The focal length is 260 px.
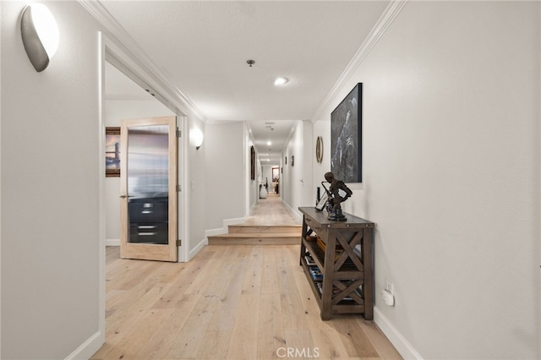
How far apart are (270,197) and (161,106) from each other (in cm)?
976

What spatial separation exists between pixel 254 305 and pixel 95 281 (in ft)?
4.25

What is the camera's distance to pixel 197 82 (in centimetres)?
296

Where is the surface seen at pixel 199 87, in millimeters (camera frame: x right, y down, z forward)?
(-864, -1119, 3117)

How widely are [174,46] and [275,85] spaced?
123 centimetres

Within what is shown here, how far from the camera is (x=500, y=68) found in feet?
3.15

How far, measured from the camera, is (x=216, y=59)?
2398mm

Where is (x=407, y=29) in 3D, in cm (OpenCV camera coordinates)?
(84, -93, 158)

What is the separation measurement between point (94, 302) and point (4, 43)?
1.53 meters

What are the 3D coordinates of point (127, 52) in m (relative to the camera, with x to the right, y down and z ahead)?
(-1.20, -1.07, 2.16)

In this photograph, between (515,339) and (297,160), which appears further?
(297,160)

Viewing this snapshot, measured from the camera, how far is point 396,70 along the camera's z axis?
1.71 metres

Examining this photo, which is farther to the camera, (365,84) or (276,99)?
(276,99)

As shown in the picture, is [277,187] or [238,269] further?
[277,187]

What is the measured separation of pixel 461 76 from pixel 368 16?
0.93 meters

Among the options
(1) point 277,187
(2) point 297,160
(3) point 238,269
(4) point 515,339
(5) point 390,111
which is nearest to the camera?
(4) point 515,339

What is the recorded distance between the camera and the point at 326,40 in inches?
81.2

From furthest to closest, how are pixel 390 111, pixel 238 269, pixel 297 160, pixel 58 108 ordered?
pixel 297 160
pixel 238 269
pixel 390 111
pixel 58 108

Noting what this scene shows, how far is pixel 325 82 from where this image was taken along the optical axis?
9.65ft

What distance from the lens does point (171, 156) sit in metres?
3.66

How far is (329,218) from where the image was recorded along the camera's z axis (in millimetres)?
2307

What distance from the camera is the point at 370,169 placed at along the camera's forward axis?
214 centimetres

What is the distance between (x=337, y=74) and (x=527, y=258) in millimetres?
2313
